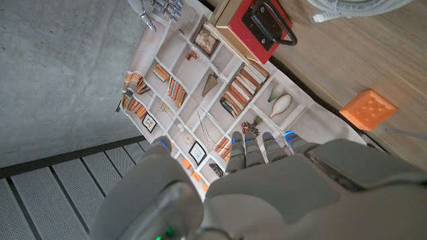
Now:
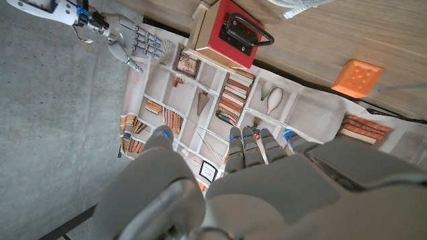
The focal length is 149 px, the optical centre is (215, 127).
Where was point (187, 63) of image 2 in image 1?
[206, 39]
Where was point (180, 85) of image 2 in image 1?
[193, 60]
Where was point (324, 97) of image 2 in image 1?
[330, 118]
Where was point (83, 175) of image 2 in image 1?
[79, 117]
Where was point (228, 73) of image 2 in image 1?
[243, 63]
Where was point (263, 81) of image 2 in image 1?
[275, 83]
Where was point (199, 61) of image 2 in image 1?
[218, 41]
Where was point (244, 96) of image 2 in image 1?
[252, 91]
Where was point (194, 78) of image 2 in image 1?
[209, 57]
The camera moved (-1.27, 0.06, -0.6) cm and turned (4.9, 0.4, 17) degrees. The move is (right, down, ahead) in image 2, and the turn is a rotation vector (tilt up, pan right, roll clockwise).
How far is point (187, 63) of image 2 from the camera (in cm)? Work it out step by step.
Match in image 1: (206, 39)
Lens distortion: small, but non-square pixels can throw off triangulation
Depth by eye ≈ 85.3 cm
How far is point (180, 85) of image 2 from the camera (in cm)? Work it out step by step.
Match in image 1: (193, 60)
Lens distortion: small, but non-square pixels can throw off triangulation
Depth by eye ≈ 89.6 cm
